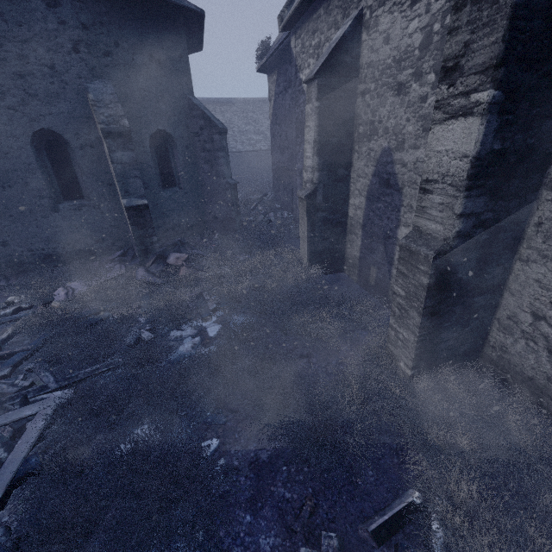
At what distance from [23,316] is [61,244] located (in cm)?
313

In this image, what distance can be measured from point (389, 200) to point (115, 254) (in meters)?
8.09

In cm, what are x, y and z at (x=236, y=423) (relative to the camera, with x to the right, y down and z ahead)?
(-55, 207, 389)

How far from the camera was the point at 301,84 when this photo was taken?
908cm

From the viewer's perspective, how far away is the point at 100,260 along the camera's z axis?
29.1ft

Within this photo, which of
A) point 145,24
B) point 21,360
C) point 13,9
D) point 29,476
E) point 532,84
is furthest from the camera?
point 145,24

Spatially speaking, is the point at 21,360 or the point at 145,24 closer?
the point at 21,360

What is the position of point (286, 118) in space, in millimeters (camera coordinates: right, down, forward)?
(502, -7325, 12844)

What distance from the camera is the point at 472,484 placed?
271 cm

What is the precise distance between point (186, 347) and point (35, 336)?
3.47 meters

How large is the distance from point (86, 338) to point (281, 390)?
383 centimetres

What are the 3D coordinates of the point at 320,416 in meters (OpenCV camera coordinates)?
(0.58, 1.82, 3.57)

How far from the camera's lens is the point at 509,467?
3041 mm

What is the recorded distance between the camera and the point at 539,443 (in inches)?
125

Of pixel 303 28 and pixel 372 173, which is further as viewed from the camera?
pixel 303 28

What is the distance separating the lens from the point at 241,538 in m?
2.74

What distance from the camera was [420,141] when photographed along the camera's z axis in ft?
15.3

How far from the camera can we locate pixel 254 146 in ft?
111

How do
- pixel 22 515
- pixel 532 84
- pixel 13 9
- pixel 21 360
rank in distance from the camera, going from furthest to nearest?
pixel 13 9
pixel 21 360
pixel 22 515
pixel 532 84

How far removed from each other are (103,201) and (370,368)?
870cm

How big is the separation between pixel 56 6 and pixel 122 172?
3.83 meters

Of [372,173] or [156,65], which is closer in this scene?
[372,173]

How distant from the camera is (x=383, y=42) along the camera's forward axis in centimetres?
514
